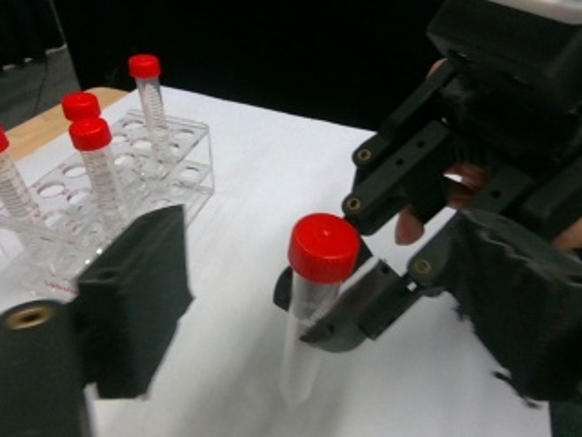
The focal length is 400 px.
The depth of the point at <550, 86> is 11.1 cm.
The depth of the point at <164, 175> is 28.6 cm.
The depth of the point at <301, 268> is 12.0 cm.
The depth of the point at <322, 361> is 25.5 cm.
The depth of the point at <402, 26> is 81.8 cm.
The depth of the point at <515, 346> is 7.5 cm.
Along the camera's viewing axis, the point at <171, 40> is 123.3 cm out.
